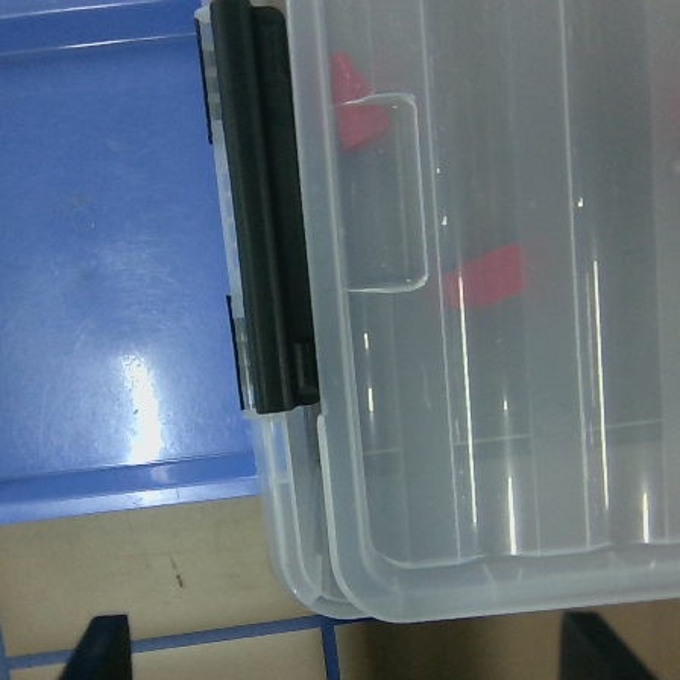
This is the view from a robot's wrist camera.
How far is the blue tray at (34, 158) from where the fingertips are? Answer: Approximately 408 millimetres.
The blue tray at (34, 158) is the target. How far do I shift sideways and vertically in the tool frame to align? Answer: 186 millimetres to the left / 163 millimetres up.
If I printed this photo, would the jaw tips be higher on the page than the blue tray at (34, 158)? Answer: No.
